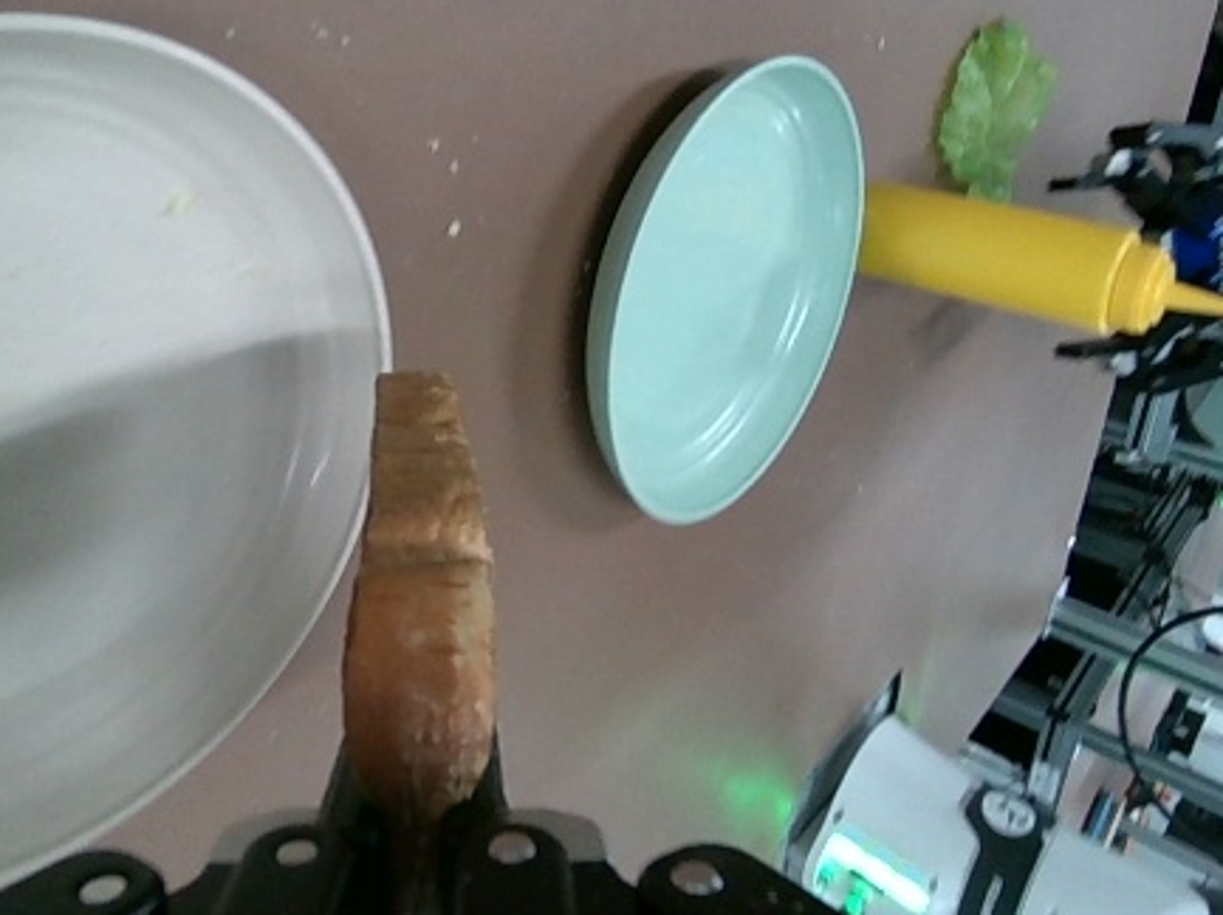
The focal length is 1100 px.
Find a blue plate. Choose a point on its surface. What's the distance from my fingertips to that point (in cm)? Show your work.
Where the fingertips would meet: pixel (423, 764), depth ≈ 16.4 cm
Blue plate: pixel (724, 280), depth ≈ 48.8 cm
Ahead = object depth − fingertip depth = 48.8 − 16.4 = 32.4 cm
Right of the fingertips ≈ 11.4 cm
Down from the fingertips ≈ -9.4 cm
Distance = √(ahead² + right² + down²) = √(32.4² + 11.4² + (-9.4)²) = 35.6 cm
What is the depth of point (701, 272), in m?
0.471
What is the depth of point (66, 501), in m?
0.263
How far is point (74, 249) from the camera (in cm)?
24.8
